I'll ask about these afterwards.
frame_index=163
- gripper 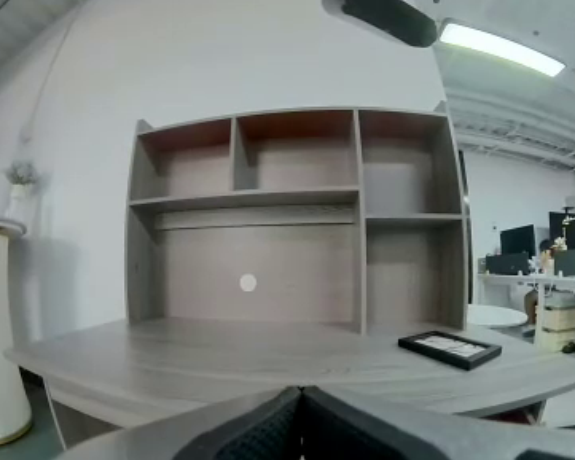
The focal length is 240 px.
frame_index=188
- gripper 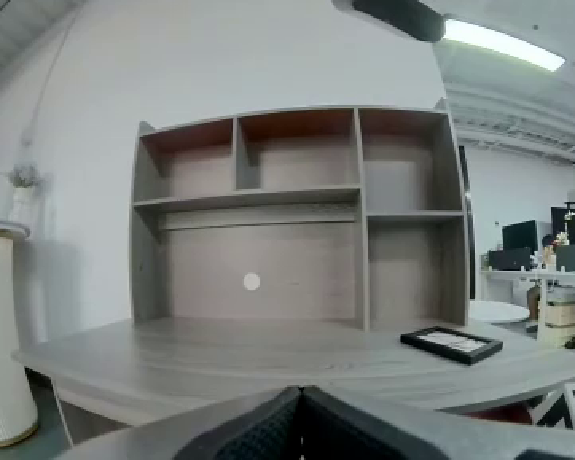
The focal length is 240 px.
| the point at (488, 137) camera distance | 2833 mm |
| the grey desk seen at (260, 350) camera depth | 394 mm |
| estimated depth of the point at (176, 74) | 828 mm |
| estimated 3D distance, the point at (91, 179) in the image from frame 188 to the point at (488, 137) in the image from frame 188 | 4329 mm |
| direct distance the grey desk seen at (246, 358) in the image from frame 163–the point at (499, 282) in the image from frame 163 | 3530 mm |
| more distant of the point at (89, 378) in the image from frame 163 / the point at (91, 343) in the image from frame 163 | The point at (91, 343) in the image from frame 163 |
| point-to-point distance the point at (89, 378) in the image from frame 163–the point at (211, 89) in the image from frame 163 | 879 mm |
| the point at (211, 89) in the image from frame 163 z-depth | 786 mm |
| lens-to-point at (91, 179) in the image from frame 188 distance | 815 mm |
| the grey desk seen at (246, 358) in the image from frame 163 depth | 360 mm |
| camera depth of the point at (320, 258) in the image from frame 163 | 652 mm |
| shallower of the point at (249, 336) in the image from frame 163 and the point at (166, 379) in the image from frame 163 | The point at (166, 379) in the image from frame 163 |
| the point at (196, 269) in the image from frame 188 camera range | 700 mm |
